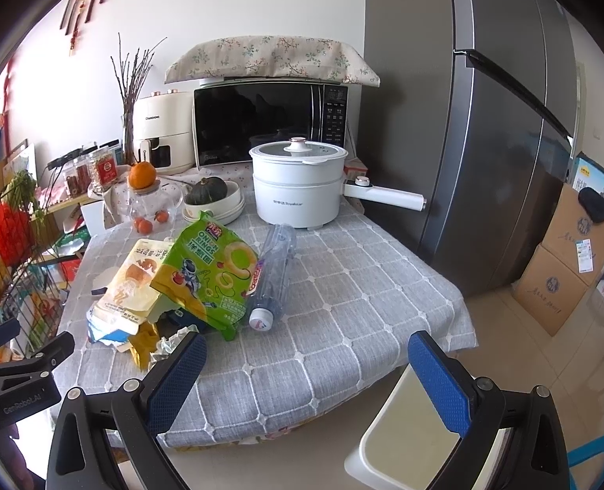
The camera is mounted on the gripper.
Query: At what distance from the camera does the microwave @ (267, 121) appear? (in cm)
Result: 63.6 centimeters.
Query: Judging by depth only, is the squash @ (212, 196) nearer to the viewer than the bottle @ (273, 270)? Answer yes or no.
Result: No.
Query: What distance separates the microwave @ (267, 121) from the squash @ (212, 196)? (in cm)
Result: 27.7 centimeters.
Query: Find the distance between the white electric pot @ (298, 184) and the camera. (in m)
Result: 0.502 meters.
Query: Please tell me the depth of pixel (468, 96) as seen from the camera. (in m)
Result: 0.373 meters.
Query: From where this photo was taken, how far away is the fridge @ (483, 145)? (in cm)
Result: 43.3 centimeters.
